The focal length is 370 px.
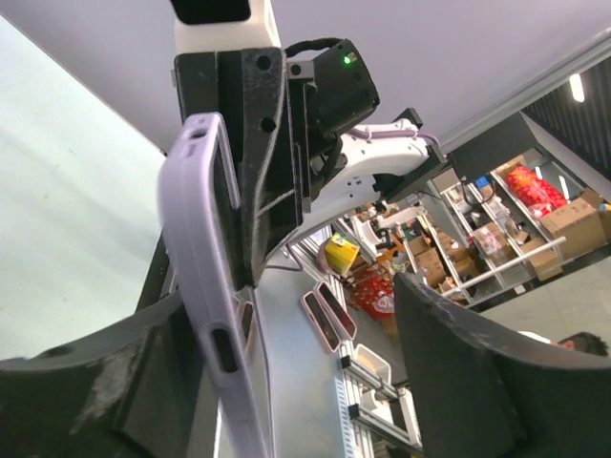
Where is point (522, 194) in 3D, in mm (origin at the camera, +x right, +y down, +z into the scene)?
(2575, -453, 4459)

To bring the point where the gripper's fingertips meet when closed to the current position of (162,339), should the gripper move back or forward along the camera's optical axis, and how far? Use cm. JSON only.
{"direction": "back", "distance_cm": 5.6}

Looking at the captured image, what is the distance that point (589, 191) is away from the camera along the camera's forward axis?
4.205 metres

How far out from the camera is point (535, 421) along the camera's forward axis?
0.060 m

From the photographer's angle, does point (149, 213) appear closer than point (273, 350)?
Yes

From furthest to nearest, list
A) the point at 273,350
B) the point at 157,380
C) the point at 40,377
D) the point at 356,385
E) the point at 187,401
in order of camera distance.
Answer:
the point at 356,385
the point at 273,350
the point at 187,401
the point at 157,380
the point at 40,377

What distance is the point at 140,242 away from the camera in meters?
0.575

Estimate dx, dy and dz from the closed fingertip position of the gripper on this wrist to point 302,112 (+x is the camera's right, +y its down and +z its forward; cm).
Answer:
(-0.2, -9.0, 7.6)

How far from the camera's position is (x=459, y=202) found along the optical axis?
5112 millimetres

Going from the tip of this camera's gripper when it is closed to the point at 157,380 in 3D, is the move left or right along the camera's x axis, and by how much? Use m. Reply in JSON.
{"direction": "left", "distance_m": 0.035}

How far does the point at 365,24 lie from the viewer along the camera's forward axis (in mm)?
693

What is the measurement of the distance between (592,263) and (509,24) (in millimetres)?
4435

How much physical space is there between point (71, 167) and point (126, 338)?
556mm

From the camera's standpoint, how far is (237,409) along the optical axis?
0.372 feet

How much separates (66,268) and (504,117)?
0.888 m

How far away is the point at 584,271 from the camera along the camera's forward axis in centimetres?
412.0

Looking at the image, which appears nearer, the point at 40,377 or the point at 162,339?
the point at 40,377

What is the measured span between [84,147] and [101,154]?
29mm

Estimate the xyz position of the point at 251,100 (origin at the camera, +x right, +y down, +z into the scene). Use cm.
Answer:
(-2.6, -5.9, 16.9)

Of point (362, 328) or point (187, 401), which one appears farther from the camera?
point (362, 328)

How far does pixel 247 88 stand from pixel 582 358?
15.7 centimetres

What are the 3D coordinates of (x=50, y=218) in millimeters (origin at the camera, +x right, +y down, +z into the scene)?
(-325, -17, 463)

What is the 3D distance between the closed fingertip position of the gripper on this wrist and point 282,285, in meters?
0.733

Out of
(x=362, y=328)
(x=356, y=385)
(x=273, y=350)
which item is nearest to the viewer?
(x=273, y=350)

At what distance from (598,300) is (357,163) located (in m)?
4.818

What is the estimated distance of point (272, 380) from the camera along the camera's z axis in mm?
665

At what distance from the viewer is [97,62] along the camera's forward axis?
0.685m
